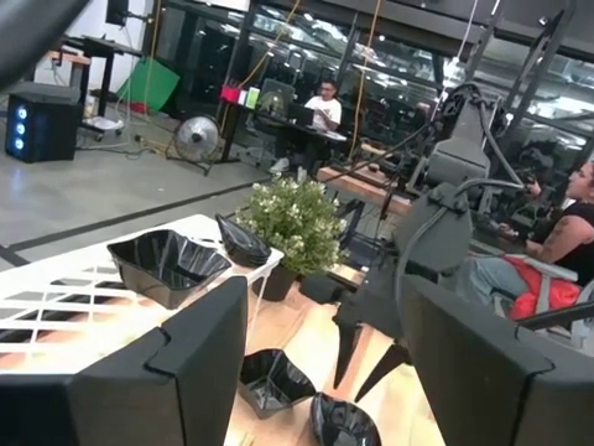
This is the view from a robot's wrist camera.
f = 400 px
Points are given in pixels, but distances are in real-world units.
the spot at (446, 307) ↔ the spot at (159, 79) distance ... 497.2 centimetres.
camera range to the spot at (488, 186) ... 39.3 centimetres.
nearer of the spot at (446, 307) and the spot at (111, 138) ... The spot at (446, 307).
